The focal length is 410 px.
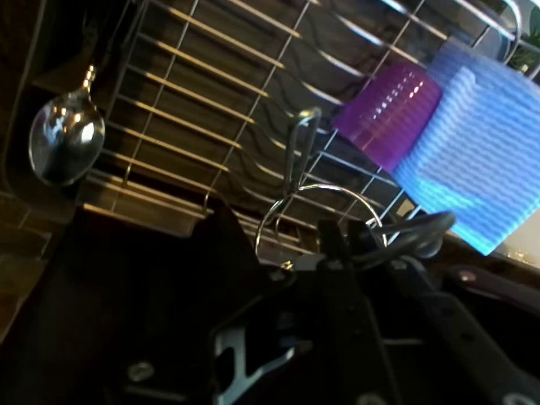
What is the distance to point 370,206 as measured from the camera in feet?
1.591

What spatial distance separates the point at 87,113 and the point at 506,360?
0.241 meters

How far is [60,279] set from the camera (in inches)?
11.62

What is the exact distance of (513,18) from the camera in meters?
0.376

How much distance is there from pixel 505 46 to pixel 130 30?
1.083ft

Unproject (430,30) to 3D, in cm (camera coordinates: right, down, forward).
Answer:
(14.6, -15.8, 38.0)

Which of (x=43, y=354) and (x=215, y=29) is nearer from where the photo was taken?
(x=43, y=354)

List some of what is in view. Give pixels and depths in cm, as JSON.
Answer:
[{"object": "spoon", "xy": [66, 135], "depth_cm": 23.7}]

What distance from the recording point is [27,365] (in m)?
0.242

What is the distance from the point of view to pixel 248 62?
376mm

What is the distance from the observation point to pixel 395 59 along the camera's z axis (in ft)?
1.283

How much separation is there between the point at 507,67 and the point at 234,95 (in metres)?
0.239

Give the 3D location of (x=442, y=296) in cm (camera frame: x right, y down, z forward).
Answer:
(4.3, 2.3, 10.3)

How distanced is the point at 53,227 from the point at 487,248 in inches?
16.81

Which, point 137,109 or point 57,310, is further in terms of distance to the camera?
point 137,109

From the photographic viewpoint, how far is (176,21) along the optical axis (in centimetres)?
34.8

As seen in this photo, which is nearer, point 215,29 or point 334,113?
point 215,29

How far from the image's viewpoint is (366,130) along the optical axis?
1.186ft
